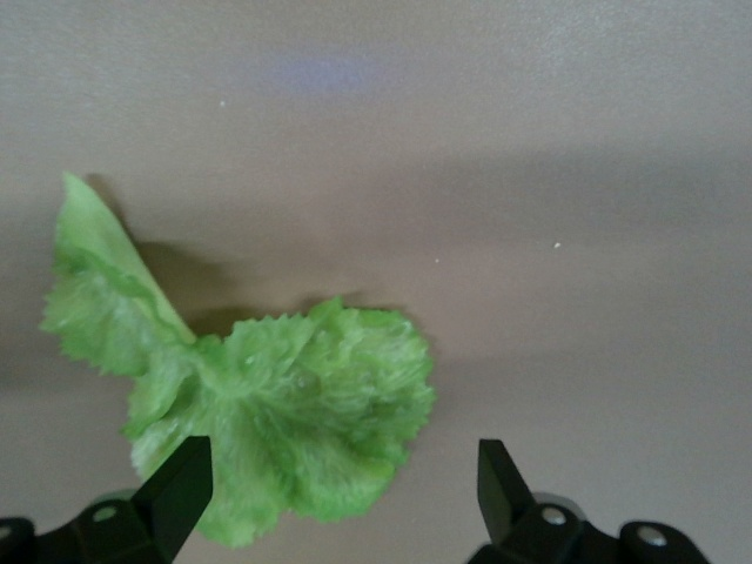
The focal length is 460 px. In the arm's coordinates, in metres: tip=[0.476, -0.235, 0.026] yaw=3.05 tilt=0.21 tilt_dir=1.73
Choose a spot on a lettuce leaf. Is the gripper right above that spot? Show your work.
Lettuce leaf: pixel (309, 402)
Spot straight below the gripper: (348, 415)
Offset right in the picture ≈ -0.016 m
Offset up in the picture ≈ 0.007 m
Picture right, in the arm's axes = (cos(yaw), sin(yaw)) = (cos(3.05), sin(3.05)) = (-0.996, 0.091)
Picture up, in the arm's axes = (-sin(yaw), cos(yaw)) = (-0.091, -0.996)
Move = offset right · picture right + offset up · picture up = -0.016 · (-0.996, 0.091) + 0.007 · (-0.091, -0.996) = (0.015, -0.008) m
Goal = tip + move = (0.476, -0.235) + (0.015, -0.008) = (0.491, -0.243) m
Length of the move = √(0.015² + (-0.008)²) = 0.017 m
Lined up (within 0.02 m)? 0.017 < 0.02, so yes
